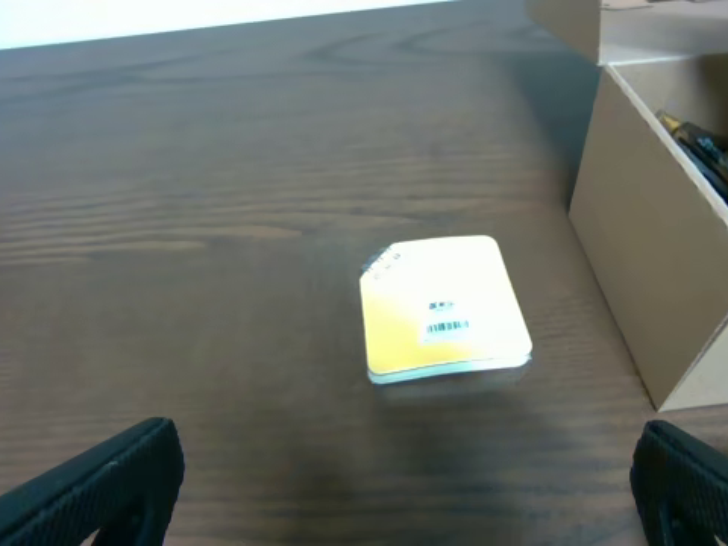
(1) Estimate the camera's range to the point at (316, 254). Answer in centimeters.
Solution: In camera coordinates, the point at (316, 254) has a depth of 30.7 centimeters.
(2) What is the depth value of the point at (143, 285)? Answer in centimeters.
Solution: The camera sees the point at (143, 285) at a depth of 30.5 centimeters.
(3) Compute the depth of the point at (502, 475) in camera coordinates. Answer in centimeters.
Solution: Along the camera's viewing axis, the point at (502, 475) is 20.7 centimeters out.
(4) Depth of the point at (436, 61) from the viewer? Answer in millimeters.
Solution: In this image, the depth of the point at (436, 61) is roughly 454 millimeters.
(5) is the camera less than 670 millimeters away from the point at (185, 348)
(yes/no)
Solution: yes
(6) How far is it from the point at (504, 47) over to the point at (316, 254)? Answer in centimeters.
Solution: The point at (504, 47) and the point at (316, 254) are 30.2 centimeters apart.
